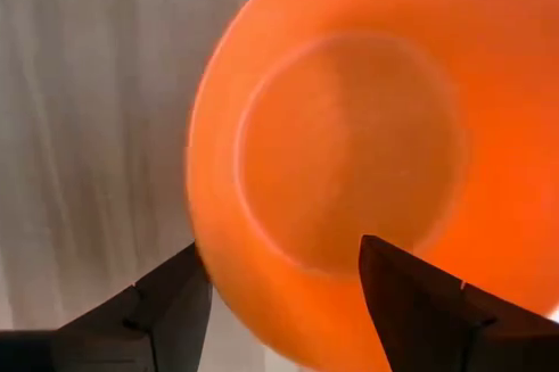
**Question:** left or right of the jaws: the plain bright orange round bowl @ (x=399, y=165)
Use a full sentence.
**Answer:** Measured against the claw, the plain bright orange round bowl @ (x=399, y=165) lies right.

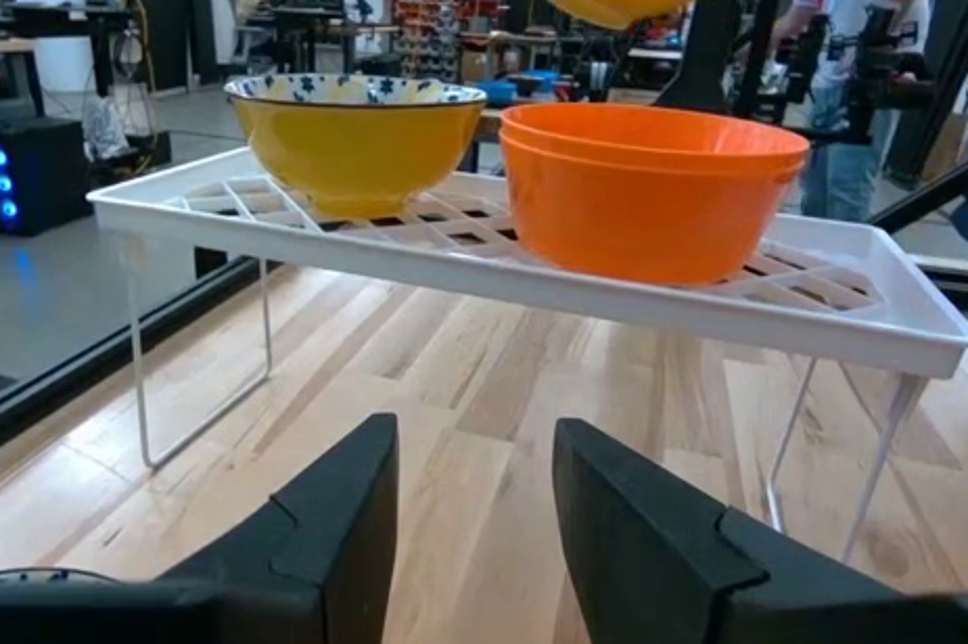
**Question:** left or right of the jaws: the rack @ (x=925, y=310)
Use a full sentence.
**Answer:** Measured against the claw, the rack @ (x=925, y=310) lies right.

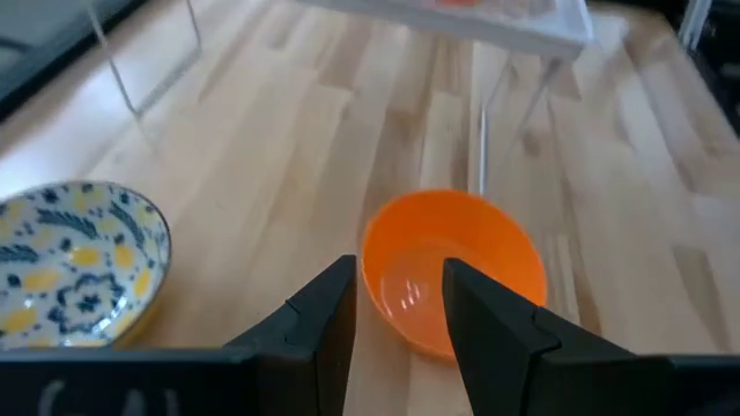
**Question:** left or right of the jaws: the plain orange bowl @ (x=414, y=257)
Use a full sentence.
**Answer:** Measured against the claw, the plain orange bowl @ (x=414, y=257) lies right.

